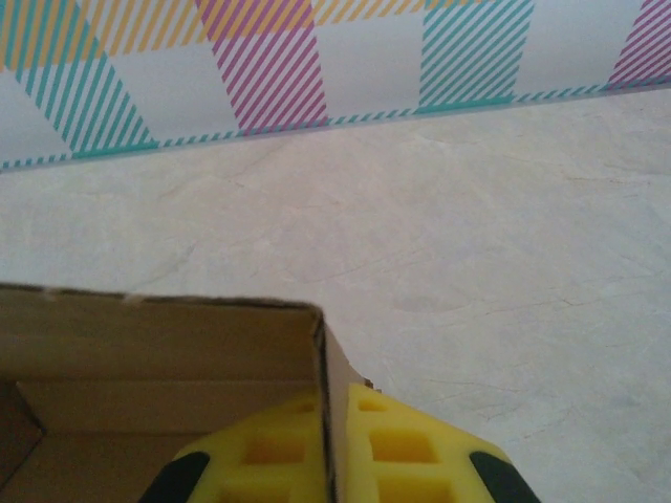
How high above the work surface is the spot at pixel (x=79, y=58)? Approx. 7.9 cm.
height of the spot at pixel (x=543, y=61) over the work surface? Approx. 2.1 cm.
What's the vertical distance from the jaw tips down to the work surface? Approx. 14.2 cm.
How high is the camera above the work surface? Approx. 23.7 cm.
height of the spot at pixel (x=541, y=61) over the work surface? Approx. 2.1 cm.
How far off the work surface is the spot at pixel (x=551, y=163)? Approx. 0.0 cm.
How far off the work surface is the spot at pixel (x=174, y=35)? Approx. 8.7 cm.
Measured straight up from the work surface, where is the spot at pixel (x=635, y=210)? Approx. 0.0 cm.
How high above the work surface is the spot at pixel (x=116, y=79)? Approx. 5.8 cm.
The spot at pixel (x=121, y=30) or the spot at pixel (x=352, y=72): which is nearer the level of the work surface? The spot at pixel (x=352, y=72).
